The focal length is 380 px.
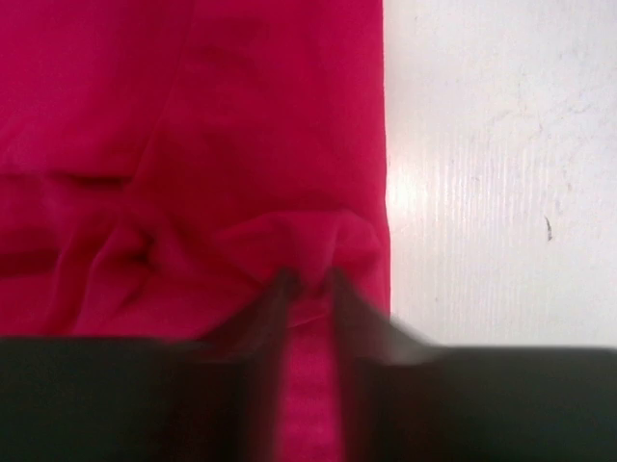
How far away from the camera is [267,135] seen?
161 mm

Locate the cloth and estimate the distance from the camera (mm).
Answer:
(242, 144), 161 mm

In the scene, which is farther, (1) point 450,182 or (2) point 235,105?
(1) point 450,182

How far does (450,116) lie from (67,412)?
0.637 feet

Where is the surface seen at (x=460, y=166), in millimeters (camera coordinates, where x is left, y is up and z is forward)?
(-77, 35, 192)

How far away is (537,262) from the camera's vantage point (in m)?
0.212

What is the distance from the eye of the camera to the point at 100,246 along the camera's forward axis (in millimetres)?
164

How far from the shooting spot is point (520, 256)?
0.209 m

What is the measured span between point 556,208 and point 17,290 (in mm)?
272

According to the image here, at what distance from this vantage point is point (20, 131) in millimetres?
146

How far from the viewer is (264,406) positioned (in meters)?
0.062

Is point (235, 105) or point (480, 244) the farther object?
point (480, 244)

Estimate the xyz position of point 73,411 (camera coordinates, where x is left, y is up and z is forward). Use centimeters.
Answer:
(1.9, -1.4, 3.0)

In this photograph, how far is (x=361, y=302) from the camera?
106 millimetres

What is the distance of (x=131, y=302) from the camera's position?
0.541 feet

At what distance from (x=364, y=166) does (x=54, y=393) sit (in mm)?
154

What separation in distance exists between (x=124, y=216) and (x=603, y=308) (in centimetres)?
27.1
